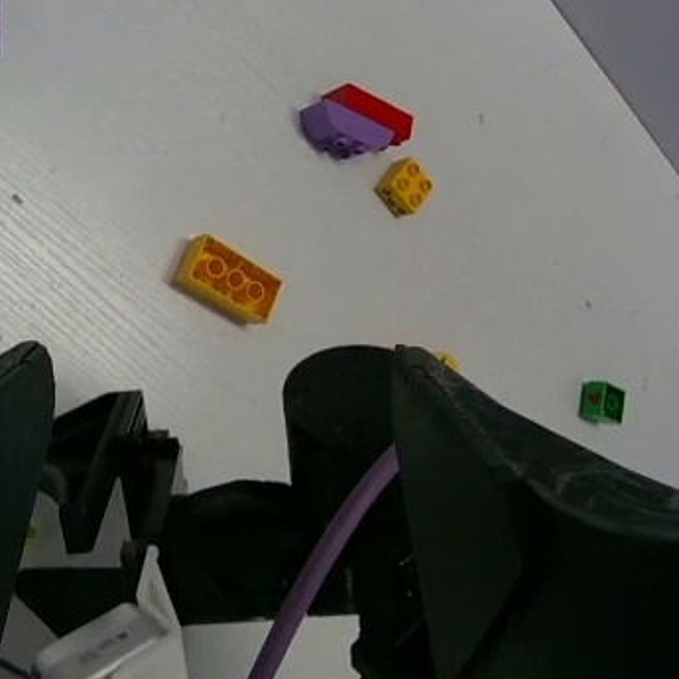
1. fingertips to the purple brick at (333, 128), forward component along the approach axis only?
about 13.3 in
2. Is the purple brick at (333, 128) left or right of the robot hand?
right
